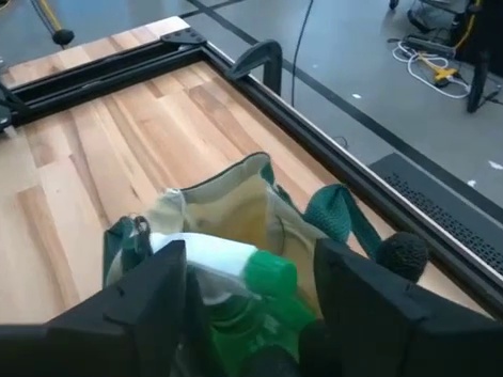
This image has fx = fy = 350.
vertical offset of the green spray bottle from the tool axis in the gripper frame in mm? Leave out the unit. Count down as positive.
10
50 millimetres forward along the gripper axis — would that still leave it short of the bag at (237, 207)? Return a boolean.
True
Verify: TCP axis passes within 10 millimetres of the bag. Return a boolean.
False
Find the depth of the green spray bottle. Measure in mm. Leave out the unit.
116
